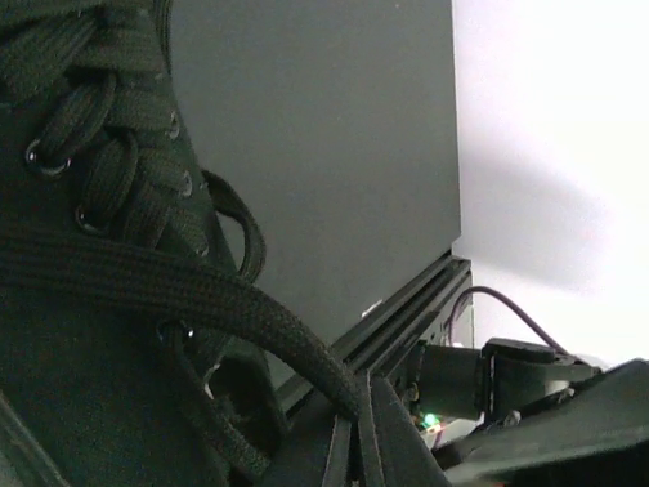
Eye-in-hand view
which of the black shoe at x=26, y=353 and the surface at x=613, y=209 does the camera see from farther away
the surface at x=613, y=209

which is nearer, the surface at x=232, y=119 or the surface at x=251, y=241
the surface at x=251, y=241

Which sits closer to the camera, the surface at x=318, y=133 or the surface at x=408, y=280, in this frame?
the surface at x=318, y=133

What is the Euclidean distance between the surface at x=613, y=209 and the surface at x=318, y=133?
49.8 centimeters

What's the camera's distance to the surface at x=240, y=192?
24.9 centimeters

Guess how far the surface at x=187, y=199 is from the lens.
13.4 centimeters

